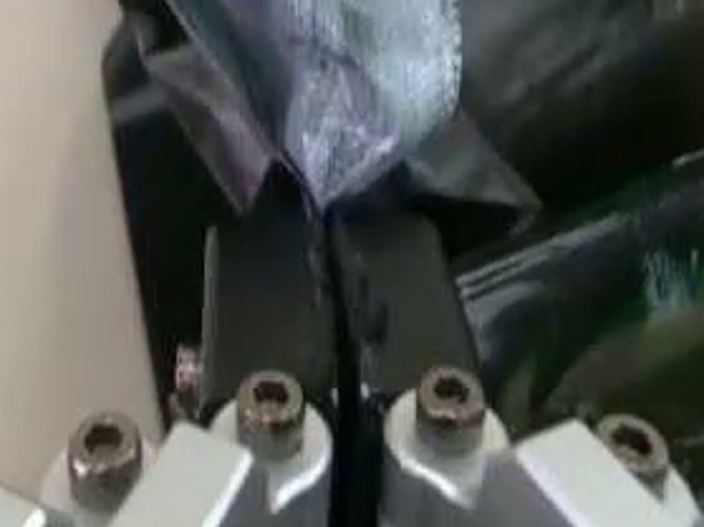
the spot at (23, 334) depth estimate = 36.8 cm
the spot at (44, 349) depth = 37.5 cm
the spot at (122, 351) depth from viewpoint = 39.4 cm
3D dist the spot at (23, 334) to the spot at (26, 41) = 10.3 cm
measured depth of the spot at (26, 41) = 34.0 cm
